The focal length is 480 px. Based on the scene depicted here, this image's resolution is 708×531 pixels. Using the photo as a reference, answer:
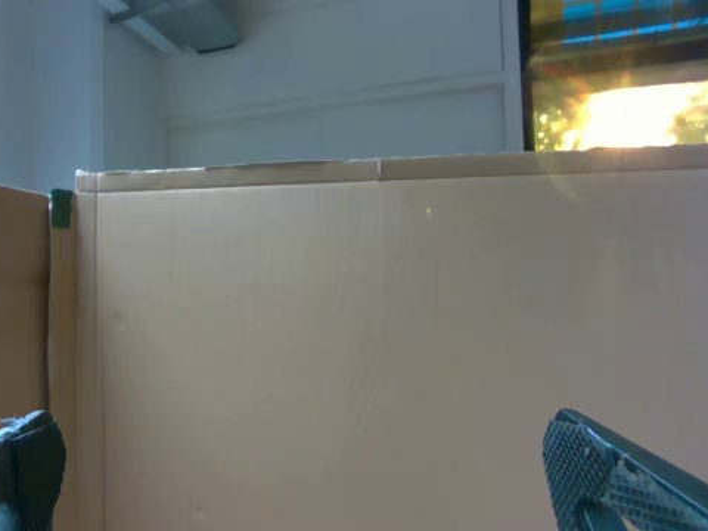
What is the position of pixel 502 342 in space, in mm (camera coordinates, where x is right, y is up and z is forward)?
(203, -108, 684)

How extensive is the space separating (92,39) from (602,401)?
2609 mm

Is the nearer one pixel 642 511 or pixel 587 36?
pixel 642 511

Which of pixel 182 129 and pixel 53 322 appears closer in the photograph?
pixel 53 322

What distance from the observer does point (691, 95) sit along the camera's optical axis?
2.177m

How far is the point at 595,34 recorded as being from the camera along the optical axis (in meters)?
2.214

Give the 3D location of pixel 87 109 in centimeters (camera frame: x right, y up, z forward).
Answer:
(-131.4, 76.8, 223.9)

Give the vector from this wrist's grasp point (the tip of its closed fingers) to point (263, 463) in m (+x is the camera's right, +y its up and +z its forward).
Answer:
(-0.133, -0.277, 0.643)

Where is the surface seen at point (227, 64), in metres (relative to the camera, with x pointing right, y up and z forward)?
(-0.712, 1.132, 2.632)

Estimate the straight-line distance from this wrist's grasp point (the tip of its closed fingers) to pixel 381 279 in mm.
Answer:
618

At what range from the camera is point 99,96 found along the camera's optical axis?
226.5 cm

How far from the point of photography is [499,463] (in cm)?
68.4

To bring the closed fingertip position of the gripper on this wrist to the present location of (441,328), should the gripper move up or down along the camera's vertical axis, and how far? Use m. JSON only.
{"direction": "down", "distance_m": 0.056}

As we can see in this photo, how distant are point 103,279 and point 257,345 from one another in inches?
11.66

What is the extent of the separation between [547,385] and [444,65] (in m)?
1.909

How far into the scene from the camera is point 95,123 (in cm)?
224.1

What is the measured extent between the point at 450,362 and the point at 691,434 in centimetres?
30.8

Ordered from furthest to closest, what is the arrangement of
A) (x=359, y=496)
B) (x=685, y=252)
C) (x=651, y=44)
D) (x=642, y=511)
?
1. (x=651, y=44)
2. (x=359, y=496)
3. (x=685, y=252)
4. (x=642, y=511)

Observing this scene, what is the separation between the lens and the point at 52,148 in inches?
89.68

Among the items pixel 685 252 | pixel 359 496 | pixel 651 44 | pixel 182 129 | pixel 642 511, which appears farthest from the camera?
pixel 182 129

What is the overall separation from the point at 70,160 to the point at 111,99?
1.250ft

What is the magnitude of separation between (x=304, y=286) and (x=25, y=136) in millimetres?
2286

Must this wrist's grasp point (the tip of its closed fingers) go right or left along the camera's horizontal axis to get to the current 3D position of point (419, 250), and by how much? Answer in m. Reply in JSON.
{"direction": "right", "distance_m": 0.102}

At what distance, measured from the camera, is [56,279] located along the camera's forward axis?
0.735 meters

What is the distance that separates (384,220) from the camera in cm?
71.0

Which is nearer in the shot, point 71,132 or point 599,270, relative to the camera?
point 599,270

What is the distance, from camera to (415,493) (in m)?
0.701
